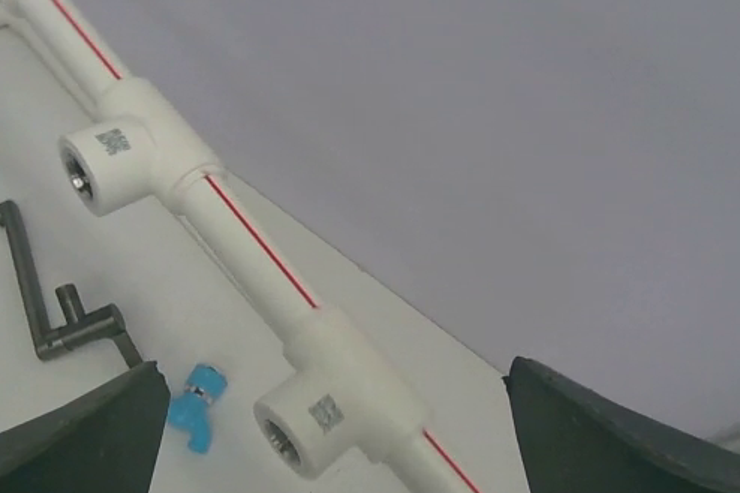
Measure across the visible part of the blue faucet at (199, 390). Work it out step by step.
Actual size ≈ 6.9 cm
Edge pixels: (188, 431), (206, 365)
Apparent size = √((206 − 188)² + (431 − 365)²) = 68 px
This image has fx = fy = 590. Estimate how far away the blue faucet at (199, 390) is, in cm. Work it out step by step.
Distance from the camera = focal length × actual size ÷ apparent size = 590 × 6.9 ÷ 68 = 59.9 cm
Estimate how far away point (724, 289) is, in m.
0.533
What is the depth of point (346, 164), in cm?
67.6
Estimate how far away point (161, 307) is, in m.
0.657
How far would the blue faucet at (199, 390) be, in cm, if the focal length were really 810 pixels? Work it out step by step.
Distance from the camera = focal length × actual size ÷ apparent size = 810 × 6.9 ÷ 68 = 82.2 cm
